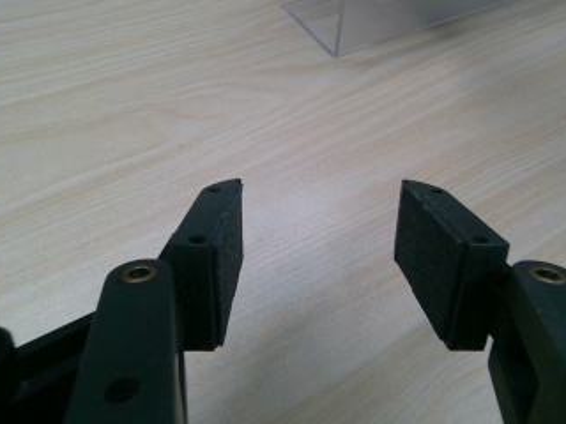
The real-world distance between the point at <450, 327> and the point at <96, 122> is approximately 0.174 m.
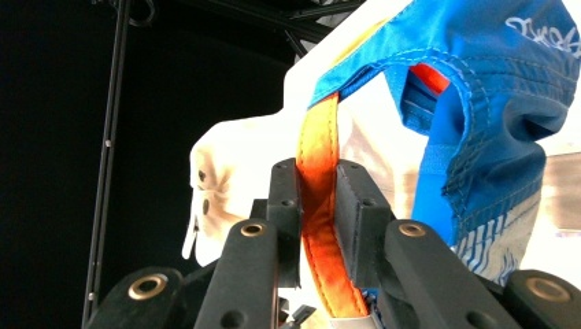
The real-world distance between the point at <58, 137> and the point at <139, 156> is approximately 0.272 m.
